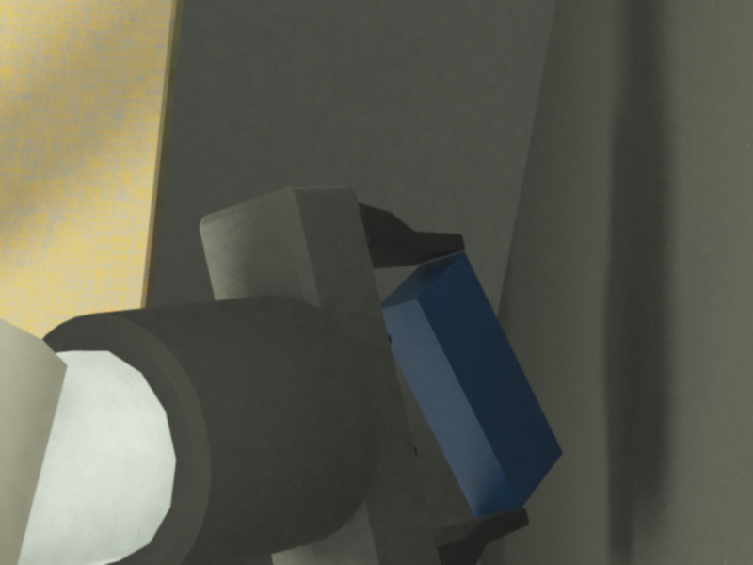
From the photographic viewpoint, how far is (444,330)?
0.599 m

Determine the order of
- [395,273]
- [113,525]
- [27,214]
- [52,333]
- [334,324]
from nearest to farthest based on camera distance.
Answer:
[113,525]
[52,333]
[334,324]
[27,214]
[395,273]

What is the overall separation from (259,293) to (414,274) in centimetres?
8.8

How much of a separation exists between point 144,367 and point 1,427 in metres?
0.064

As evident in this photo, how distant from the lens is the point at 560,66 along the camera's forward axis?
3.174 feet

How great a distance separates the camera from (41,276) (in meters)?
0.918

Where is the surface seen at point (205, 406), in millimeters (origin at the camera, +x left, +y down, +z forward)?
(42, 30, 465)

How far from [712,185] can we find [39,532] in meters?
0.188

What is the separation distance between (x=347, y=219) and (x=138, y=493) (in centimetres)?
13.0

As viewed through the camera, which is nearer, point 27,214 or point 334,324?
point 334,324

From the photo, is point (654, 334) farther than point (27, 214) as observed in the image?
No

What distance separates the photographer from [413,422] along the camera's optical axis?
1558 mm

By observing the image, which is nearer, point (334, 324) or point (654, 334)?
point (334, 324)

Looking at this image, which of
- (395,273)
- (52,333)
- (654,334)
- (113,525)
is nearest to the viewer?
(113,525)

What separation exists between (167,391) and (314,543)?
0.094 metres

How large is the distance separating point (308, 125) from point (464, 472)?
107.1 centimetres

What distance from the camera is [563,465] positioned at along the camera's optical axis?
2.775 feet

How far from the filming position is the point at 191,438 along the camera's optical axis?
1.515 ft

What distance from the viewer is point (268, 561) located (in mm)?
1512

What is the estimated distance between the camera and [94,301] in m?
0.913

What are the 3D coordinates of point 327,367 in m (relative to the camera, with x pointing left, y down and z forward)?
(0.013, 0.023, 0.507)

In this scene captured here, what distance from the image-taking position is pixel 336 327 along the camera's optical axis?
0.523m

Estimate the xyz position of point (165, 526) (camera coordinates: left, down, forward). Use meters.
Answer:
(0.052, 0.060, 0.469)
